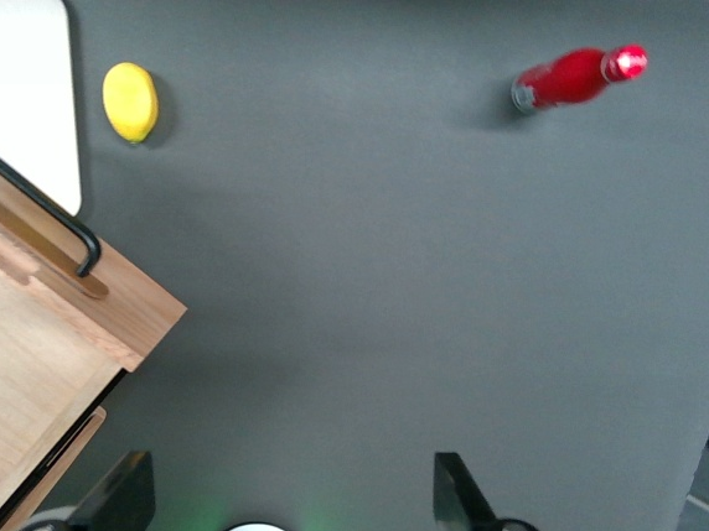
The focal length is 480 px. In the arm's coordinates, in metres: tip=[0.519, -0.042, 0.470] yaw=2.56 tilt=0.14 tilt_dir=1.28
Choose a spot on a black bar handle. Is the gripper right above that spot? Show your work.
Black bar handle: at (66, 219)
Where the gripper would land: (296, 242)
Error right in the picture ≈ -0.166 m
Error up in the picture ≈ 0.061 m
Picture right, in the arm's axes = (cos(yaw), sin(yaw)) = (cos(2.56), sin(2.56)) = (-0.836, 0.549)
Picture up, in the arm's axes = (-sin(yaw), cos(yaw)) = (-0.549, -0.836)
Move = error right × picture right + error up × picture up = -0.166 × (-0.836, 0.549) + 0.061 × (-0.549, -0.836) = (0.105, -0.142) m
New position = tip + move = (0.519, -0.042) + (0.105, -0.142) = (0.624, -0.184) m
Distance to move = √(0.105² + (-0.142)²) = 0.177 m
Lined up (within 0.02 m)? 0.177 ≥ 0.02, so no
